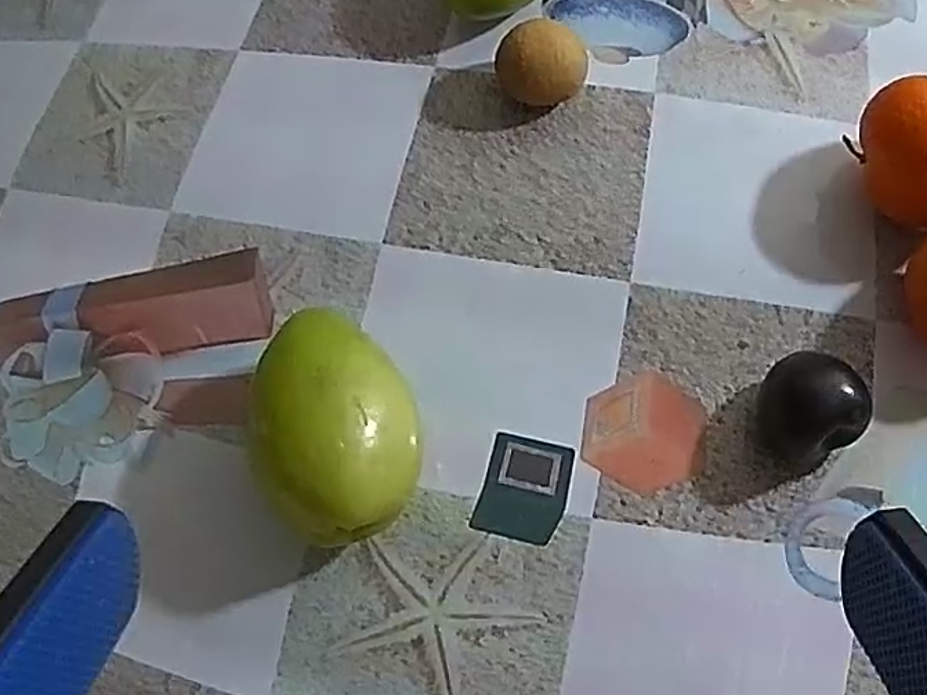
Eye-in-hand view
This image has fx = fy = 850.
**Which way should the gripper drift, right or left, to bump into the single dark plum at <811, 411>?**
Right

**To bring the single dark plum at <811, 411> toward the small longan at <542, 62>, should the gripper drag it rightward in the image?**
No

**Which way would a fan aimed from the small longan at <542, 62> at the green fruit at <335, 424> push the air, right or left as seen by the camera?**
Left

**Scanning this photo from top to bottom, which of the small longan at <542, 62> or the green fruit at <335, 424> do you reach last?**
The green fruit

